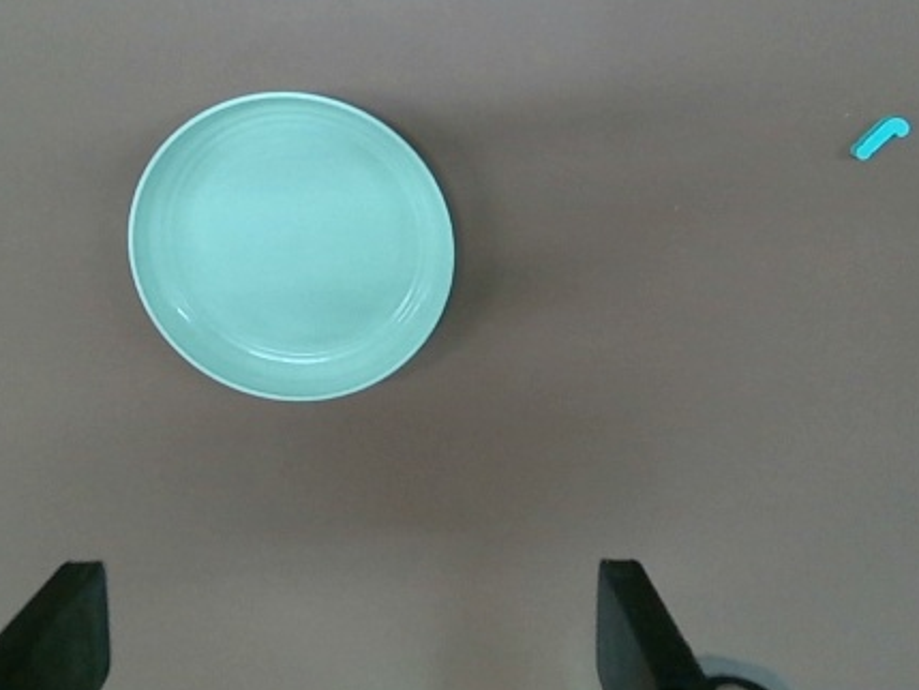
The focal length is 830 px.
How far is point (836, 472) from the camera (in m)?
0.578
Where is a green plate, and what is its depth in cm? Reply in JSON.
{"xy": [288, 223], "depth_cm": 52.0}
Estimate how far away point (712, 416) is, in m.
0.565
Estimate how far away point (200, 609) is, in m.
0.629
